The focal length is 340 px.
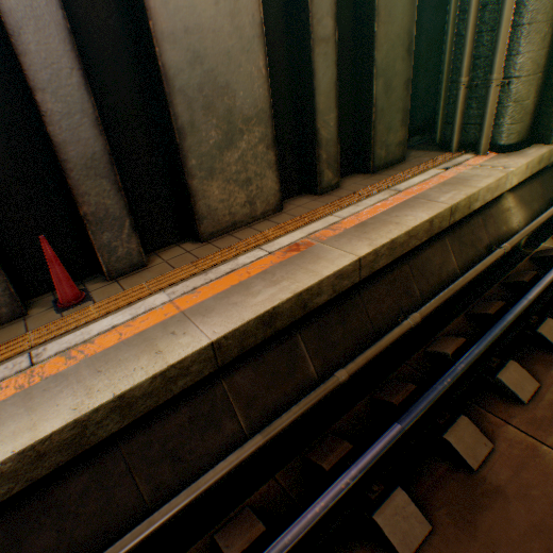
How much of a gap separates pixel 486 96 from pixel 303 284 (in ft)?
18.6

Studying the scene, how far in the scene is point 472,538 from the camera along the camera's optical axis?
8.92 feet

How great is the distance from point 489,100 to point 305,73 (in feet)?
12.2

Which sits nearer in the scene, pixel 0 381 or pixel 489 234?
pixel 0 381

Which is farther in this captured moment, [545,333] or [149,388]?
[545,333]

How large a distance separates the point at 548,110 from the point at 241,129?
620 cm

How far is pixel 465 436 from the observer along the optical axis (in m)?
3.27

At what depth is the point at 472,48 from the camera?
251 inches

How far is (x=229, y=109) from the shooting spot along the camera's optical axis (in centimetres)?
438

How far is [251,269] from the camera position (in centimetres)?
404

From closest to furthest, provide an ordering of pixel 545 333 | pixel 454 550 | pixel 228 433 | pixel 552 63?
1. pixel 454 550
2. pixel 228 433
3. pixel 545 333
4. pixel 552 63

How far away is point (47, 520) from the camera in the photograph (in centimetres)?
248

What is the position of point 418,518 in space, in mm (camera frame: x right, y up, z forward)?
(1081, -1863, 2790)

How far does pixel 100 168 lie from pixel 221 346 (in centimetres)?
240

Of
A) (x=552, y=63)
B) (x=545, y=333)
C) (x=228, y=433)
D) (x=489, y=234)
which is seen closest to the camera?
(x=228, y=433)

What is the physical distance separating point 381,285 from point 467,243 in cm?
206

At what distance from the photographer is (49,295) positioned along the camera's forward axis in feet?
13.1

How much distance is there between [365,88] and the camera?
239 inches

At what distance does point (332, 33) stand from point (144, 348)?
5.11m

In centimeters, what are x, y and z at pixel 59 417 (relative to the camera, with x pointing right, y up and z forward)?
(-162, -104, 244)

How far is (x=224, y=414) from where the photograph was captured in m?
3.27

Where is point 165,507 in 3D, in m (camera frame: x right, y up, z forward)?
(-0.92, -1.88, 2.78)

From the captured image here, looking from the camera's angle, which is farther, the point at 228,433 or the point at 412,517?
the point at 228,433
